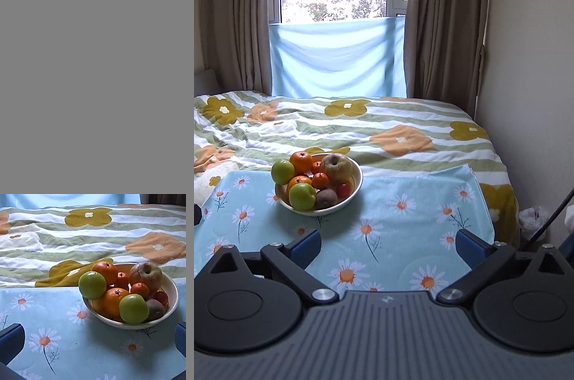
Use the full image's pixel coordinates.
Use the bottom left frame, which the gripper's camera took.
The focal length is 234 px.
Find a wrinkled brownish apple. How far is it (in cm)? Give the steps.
Position in the image: (146, 276)
Edges: (131, 268), (161, 282)
Span in pixels = √((161 - 131)² + (282 - 268)²) = 33 px
Actual span ≈ 6.9 cm
Depth = focal length · actual span / span in pixels = 234 · 6.9 / 33 = 48.9 cm
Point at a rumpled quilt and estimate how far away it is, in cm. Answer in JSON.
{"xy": [28, 240], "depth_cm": 111.3}
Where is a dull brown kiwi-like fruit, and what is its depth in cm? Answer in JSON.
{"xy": [155, 309], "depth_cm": 41.1}
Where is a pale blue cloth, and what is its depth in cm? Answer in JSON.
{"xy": [53, 324], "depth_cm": 44.6}
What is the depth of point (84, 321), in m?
0.45
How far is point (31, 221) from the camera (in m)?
1.25
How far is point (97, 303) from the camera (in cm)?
44.9
